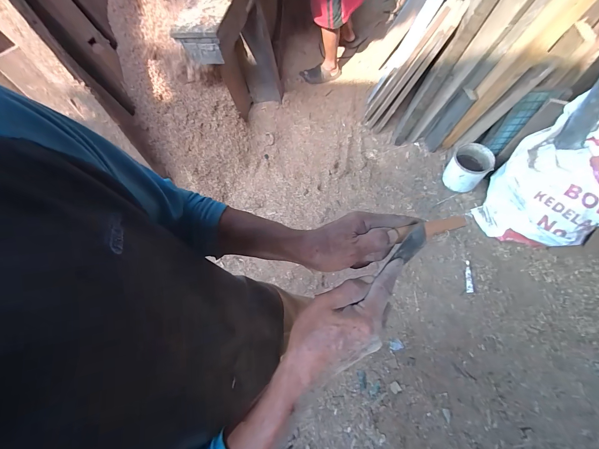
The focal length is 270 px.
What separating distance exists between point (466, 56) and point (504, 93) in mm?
243

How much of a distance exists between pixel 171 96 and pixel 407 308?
1.602 metres

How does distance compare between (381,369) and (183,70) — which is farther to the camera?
(183,70)

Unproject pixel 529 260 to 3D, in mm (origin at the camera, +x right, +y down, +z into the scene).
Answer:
(1123, 175, 1335)

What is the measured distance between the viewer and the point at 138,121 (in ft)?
4.734

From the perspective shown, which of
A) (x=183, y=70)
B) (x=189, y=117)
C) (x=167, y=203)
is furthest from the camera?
(x=189, y=117)

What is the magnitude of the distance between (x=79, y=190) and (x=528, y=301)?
1689 mm

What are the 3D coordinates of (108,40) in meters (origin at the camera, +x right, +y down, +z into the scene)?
(-0.910, -0.874, 1.303)

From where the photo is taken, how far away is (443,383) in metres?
1.177

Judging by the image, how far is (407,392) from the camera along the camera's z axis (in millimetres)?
1166

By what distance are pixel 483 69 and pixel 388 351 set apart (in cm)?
129.4

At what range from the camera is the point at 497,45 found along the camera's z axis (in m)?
1.078

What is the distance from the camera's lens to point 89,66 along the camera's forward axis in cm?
126.5

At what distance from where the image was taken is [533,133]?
1.167 m

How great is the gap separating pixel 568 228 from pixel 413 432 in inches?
40.83

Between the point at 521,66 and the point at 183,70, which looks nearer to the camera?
the point at 521,66

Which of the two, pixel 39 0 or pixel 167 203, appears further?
pixel 39 0

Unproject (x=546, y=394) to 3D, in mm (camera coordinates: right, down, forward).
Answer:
(1051, 724, 1161)

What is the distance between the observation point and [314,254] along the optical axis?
0.330 m

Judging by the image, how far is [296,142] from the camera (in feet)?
5.570

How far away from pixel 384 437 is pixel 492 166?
1292 millimetres

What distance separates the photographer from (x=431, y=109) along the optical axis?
1.389 m

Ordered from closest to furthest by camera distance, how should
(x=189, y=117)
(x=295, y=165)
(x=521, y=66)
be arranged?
1. (x=521, y=66)
2. (x=189, y=117)
3. (x=295, y=165)
